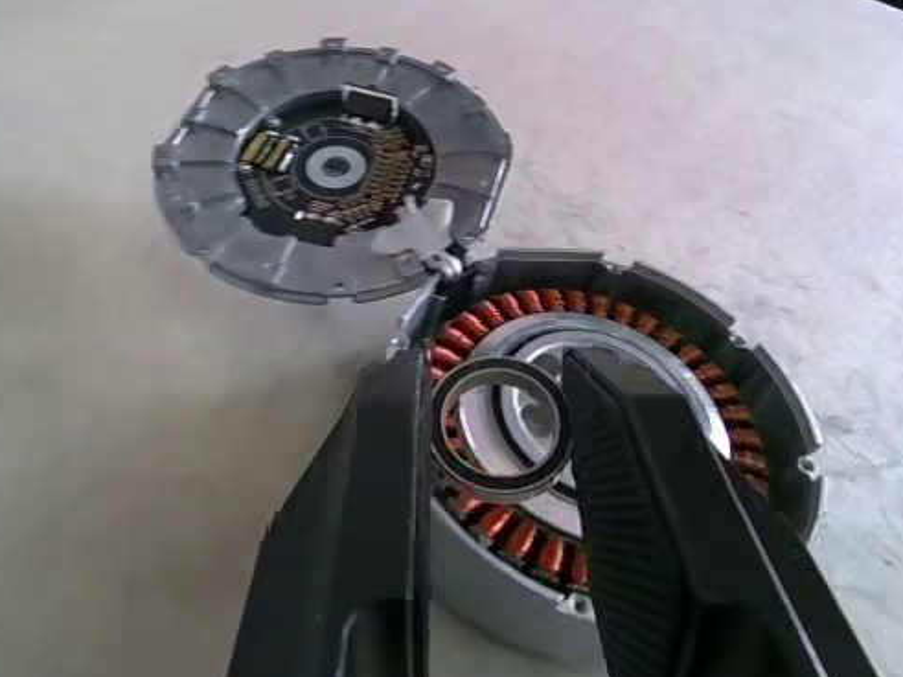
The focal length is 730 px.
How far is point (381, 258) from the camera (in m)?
0.171
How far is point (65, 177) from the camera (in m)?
0.211
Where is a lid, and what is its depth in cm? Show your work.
Pixel: (328, 172)
Endpoints: (166, 140), (494, 205)
Apparent size = √((494 - 166)² + (205 - 140)²) = 334 px
Physical size ≈ 8.7 cm
Depth = focal length × physical size / apparent size = 730 × 8.7 / 334 = 19.0 cm
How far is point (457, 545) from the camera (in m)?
0.124
